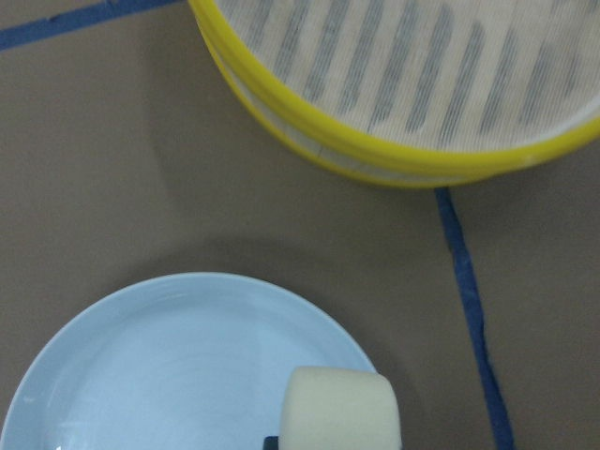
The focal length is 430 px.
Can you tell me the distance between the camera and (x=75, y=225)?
8.51 inches

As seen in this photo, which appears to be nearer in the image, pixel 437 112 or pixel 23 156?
pixel 437 112

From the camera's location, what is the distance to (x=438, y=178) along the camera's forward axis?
0.180m

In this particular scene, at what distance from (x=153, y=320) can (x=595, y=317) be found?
22.4cm

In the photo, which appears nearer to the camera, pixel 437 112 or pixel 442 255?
pixel 437 112

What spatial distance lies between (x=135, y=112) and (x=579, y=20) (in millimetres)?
212

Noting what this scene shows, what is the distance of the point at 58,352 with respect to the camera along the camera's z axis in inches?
7.87

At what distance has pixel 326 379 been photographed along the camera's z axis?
126 mm

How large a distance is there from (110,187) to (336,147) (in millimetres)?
121

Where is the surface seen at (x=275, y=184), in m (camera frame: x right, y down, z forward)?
(-0.012, -0.021, 0.218)

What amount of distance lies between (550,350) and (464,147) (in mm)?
118

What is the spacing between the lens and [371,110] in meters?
0.192

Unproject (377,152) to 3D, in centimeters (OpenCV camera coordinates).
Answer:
(2.8, -2.7, 15.5)

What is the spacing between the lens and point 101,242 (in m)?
0.217

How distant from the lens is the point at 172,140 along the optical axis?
0.712 feet

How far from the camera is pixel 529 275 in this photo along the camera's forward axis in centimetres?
22.3

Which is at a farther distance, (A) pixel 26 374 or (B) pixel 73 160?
(B) pixel 73 160

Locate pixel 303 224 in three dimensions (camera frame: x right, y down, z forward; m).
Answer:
(0.002, -0.001, 0.219)

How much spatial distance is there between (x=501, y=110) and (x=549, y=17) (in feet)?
0.159

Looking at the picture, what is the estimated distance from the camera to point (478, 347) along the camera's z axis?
222 mm

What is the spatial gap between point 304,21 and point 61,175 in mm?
139
